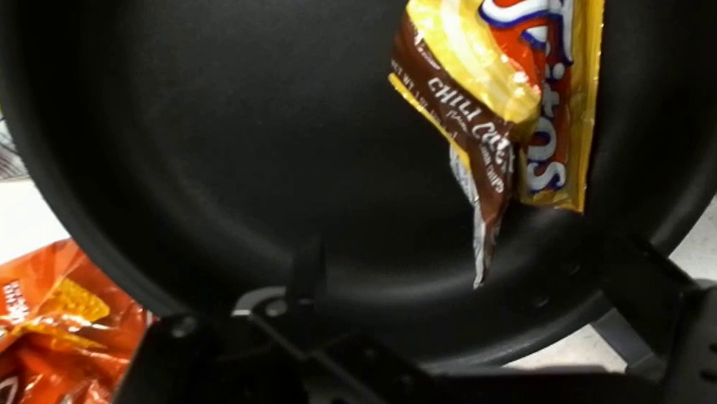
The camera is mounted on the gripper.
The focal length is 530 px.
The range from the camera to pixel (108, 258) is 0.227 m.
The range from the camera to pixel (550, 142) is 0.224 m.
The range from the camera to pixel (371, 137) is 0.249 m.
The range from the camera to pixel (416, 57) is 0.201 m.
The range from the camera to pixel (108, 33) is 0.230 m.
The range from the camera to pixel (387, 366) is 0.090 m.
